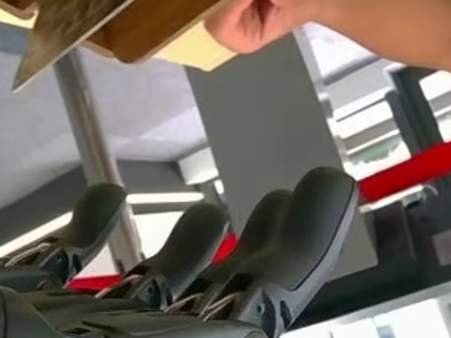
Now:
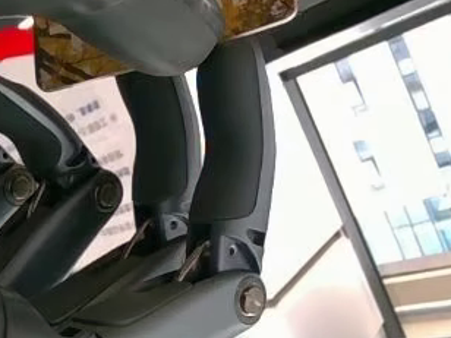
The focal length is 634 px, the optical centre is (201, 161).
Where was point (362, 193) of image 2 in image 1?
out of view
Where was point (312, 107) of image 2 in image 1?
out of view
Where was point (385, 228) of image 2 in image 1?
out of view
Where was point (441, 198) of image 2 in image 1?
out of view
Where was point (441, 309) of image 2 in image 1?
out of view
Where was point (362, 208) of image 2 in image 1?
out of view
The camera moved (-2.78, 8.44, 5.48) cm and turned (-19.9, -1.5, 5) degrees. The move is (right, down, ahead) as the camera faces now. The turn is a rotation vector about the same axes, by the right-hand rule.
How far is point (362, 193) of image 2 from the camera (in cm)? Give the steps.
In image 1: out of view, so can't triangulate
Depth ≈ 401.8 cm
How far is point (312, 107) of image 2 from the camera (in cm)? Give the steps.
In image 1: out of view, so can't triangulate
Depth ≈ 406.8 cm
